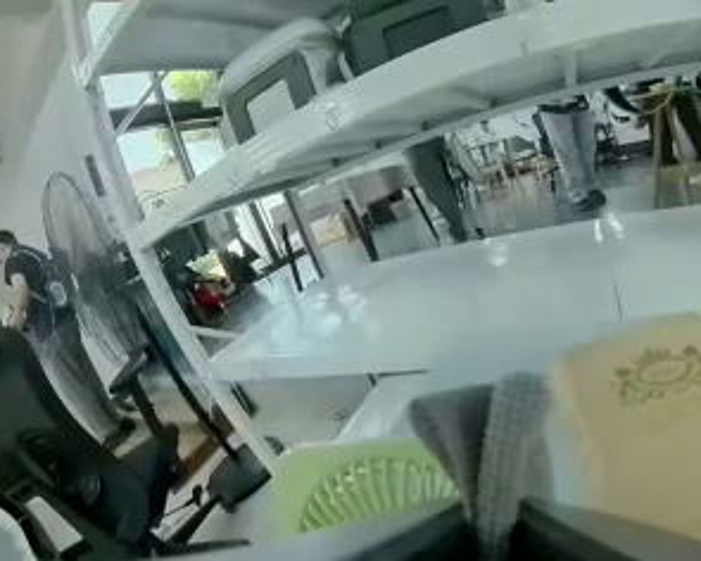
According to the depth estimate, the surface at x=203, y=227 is 4.53 m from the camera.
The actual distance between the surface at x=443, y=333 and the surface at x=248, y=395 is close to 2.18 m.
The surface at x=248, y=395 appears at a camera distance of 2.46 m.
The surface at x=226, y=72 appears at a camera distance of 0.79 m.
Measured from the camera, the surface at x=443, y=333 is 0.56 m away.
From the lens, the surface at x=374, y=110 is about 0.44 m away.
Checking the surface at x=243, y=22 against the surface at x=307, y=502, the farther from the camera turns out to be the surface at x=243, y=22.
